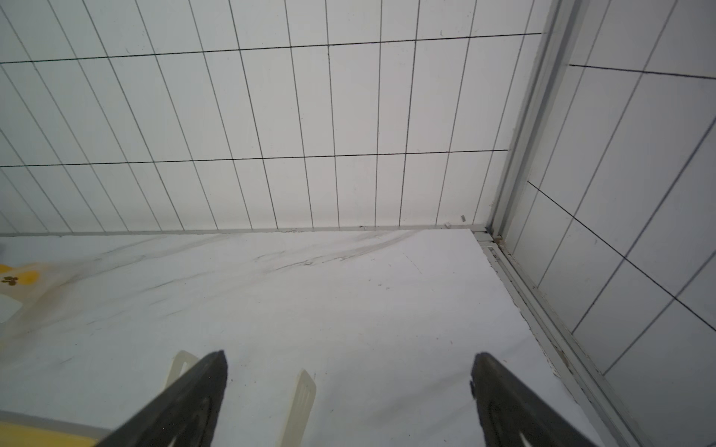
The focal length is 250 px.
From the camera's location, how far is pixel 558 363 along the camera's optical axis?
0.969 feet

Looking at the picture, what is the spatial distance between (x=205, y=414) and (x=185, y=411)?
0.013 m

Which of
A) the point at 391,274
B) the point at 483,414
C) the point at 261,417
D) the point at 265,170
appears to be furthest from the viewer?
the point at 265,170

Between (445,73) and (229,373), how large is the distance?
49.1 centimetres

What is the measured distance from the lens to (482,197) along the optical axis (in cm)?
49.9

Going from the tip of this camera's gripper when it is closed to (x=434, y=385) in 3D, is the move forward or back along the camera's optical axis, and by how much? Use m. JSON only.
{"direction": "forward", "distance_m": 0.172}

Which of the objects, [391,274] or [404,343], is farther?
[391,274]

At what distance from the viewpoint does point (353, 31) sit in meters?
0.369

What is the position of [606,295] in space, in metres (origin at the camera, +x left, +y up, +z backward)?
(-0.302, -0.079, -0.292)

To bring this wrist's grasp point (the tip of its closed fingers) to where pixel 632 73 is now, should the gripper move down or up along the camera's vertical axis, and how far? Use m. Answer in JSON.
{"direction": "up", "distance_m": 0.198}

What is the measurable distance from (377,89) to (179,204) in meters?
0.446

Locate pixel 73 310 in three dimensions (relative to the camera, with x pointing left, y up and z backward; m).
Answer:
(0.409, -0.121, -0.372)

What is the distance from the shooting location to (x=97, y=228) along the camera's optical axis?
1.809ft

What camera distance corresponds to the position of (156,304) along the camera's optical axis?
373 mm

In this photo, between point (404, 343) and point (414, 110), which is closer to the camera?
point (404, 343)

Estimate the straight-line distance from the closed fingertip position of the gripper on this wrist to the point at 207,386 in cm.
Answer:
4.8

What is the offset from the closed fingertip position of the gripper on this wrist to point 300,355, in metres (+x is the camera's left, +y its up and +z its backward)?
(0.059, -0.098, -0.206)

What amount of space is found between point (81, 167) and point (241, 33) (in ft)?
1.332

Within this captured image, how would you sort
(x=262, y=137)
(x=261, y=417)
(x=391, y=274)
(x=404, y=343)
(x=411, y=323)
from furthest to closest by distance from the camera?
(x=262, y=137) > (x=391, y=274) > (x=411, y=323) > (x=404, y=343) > (x=261, y=417)

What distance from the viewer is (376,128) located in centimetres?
43.8

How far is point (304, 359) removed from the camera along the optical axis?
0.297 meters

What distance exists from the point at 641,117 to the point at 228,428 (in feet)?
1.666

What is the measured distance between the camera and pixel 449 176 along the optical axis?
1.570 ft

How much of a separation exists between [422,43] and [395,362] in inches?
16.33

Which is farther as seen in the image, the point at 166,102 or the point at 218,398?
the point at 166,102

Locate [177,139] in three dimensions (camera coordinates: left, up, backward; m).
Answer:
(0.309, 0.142, -0.452)

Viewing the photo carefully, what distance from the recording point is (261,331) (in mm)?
330
